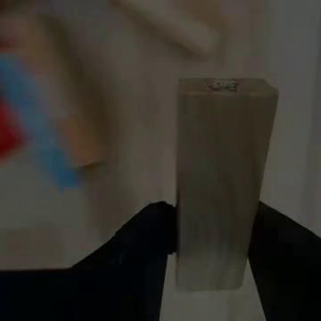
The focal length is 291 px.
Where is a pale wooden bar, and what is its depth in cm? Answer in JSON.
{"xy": [223, 179], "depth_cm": 8.1}
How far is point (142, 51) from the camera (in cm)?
16.0
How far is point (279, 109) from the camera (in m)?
0.173
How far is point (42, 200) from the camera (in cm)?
19.0
